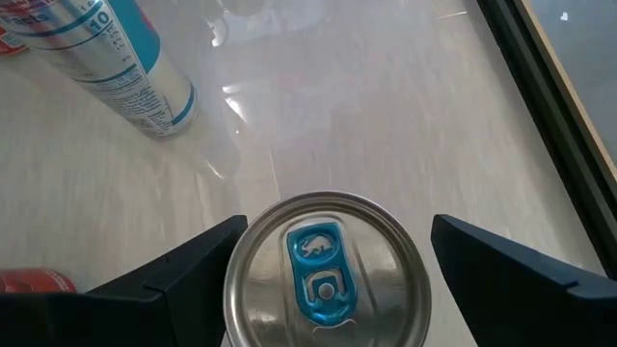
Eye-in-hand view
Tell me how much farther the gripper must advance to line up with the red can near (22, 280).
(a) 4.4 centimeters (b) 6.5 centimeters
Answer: a
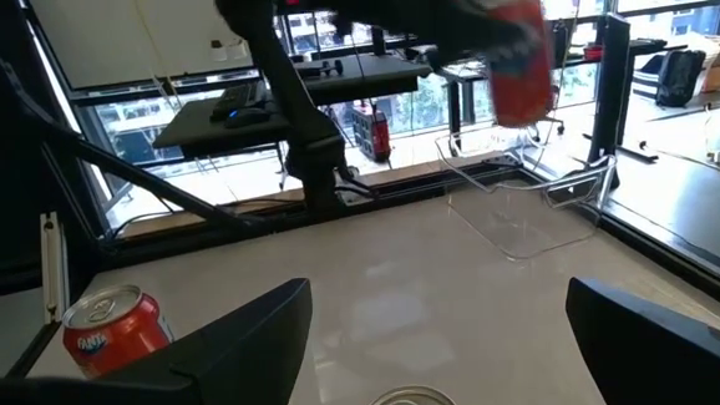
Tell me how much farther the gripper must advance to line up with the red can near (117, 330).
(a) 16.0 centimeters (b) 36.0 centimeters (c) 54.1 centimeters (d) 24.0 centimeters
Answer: a
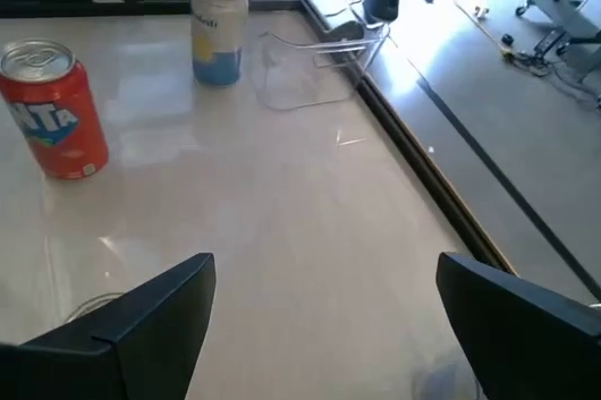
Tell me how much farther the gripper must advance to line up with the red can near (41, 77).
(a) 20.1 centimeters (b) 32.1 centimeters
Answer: a
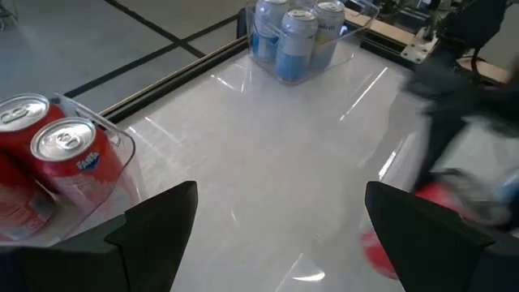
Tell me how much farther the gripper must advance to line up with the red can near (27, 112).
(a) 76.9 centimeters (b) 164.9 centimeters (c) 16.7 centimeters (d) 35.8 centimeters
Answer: c
